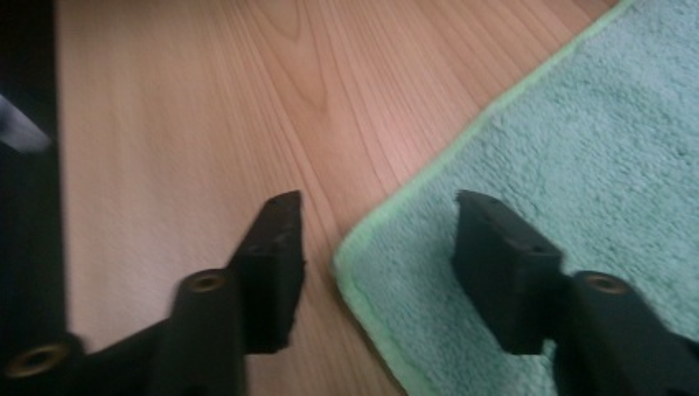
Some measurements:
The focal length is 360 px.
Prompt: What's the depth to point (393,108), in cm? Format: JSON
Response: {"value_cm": 13.7}

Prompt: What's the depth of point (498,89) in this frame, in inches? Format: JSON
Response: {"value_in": 5.4}

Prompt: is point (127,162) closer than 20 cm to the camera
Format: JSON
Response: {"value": true}

